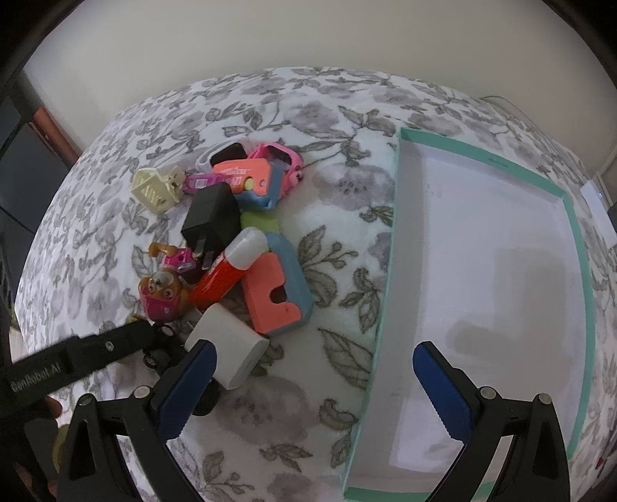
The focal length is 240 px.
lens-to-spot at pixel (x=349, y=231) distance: 18.4 cm
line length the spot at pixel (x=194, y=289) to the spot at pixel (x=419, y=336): 16.3 cm
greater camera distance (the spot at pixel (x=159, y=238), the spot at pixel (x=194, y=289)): The spot at pixel (x=159, y=238)
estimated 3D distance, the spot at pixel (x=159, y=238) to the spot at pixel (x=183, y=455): 20.7 cm
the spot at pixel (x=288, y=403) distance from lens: 14.3 cm
